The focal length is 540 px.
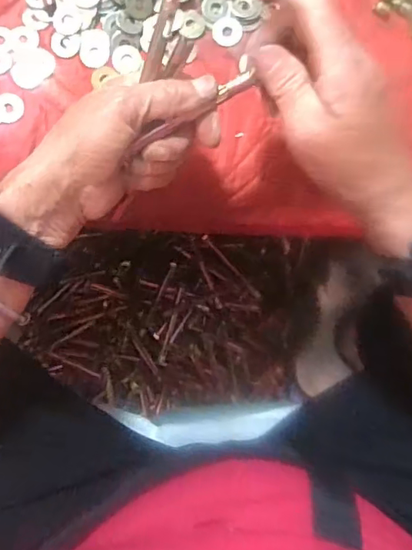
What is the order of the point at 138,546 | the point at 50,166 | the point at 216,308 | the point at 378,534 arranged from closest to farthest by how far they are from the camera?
1. the point at 50,166
2. the point at 138,546
3. the point at 378,534
4. the point at 216,308

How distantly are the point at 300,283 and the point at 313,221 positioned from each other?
0.426 meters

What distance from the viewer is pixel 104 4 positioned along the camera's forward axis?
377 mm

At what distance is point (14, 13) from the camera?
0.371 metres

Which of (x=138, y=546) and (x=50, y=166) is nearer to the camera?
(x=50, y=166)

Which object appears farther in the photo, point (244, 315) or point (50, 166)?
point (244, 315)

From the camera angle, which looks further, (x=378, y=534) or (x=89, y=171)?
(x=378, y=534)

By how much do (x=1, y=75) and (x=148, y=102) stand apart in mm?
150

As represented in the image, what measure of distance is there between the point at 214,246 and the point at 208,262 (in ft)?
0.080

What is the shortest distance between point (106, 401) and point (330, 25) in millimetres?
607

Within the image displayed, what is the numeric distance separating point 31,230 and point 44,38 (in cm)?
17.0

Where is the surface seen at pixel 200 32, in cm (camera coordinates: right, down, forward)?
(-0.4, -18.8, 40.0)

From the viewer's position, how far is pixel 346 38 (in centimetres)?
27.8

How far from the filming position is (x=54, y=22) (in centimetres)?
37.2

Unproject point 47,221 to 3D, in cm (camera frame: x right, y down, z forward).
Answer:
(-9.3, -3.1, 30.3)

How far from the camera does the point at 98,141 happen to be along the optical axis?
287 mm

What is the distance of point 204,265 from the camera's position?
2.424 feet

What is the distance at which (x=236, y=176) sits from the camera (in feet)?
1.325

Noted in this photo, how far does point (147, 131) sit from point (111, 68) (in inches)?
4.11

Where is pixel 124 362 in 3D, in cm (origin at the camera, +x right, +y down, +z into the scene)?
(-11.7, 12.0, 76.5)

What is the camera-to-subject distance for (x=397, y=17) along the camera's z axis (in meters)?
0.430

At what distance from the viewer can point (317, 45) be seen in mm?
280

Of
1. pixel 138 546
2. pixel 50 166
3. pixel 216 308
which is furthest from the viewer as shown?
pixel 216 308
